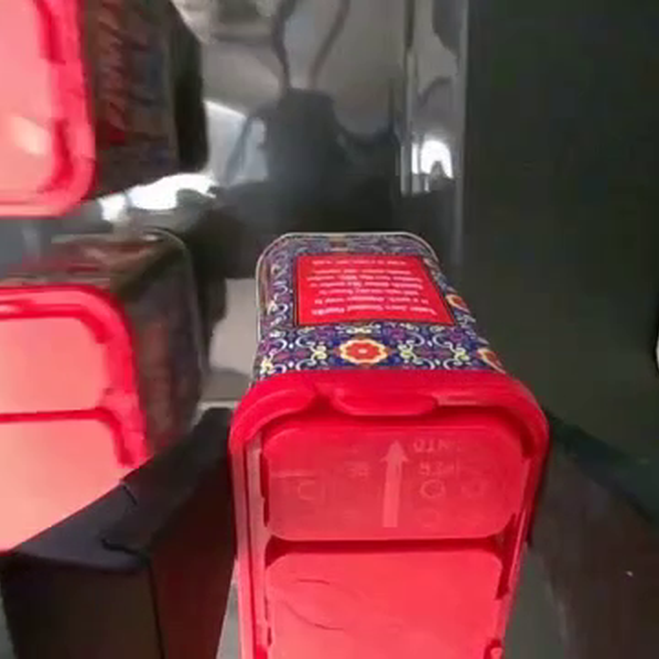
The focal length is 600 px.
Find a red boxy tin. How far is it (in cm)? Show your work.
Position in the image: (390, 432)
Endpoints: (231, 446), (546, 446)
Apparent size = 546 − 231 = 315 px
Physical size ≈ 4.6 cm
Depth = focal length × physical size ÷ apparent size = 600 × 4.6 ÷ 315 = 8.8 cm
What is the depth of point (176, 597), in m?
0.067
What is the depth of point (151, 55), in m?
0.153
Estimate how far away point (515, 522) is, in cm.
8.9
